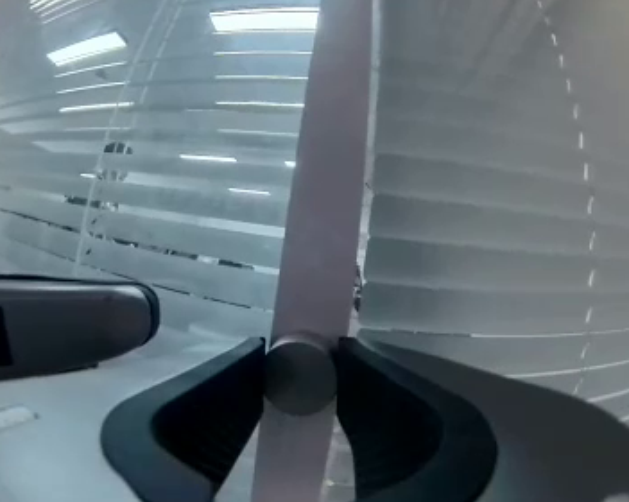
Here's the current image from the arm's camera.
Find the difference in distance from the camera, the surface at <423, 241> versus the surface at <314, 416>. 2.3 inches.
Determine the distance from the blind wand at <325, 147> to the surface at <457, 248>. 4.6 inches.
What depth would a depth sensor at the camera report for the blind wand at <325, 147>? 4.5 inches.
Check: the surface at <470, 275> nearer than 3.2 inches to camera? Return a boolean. False
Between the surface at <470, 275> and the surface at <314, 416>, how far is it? 5.1 inches.
